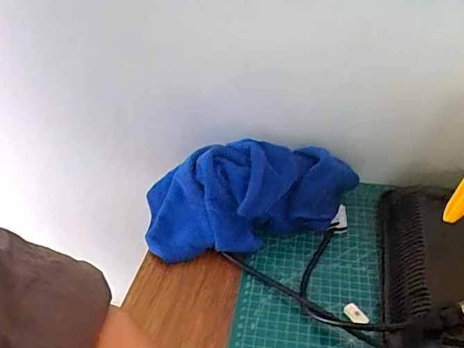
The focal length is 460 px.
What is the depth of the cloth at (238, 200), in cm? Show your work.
Endpoints: (150, 214), (358, 176)
Real span ≈ 24.0 cm
Span in pixels = √((358 - 150)² + (214 - 176)²) = 211 px
Distance = focal length · real span / span in pixels = 460 · 24.0 / 211 = 52.3 cm
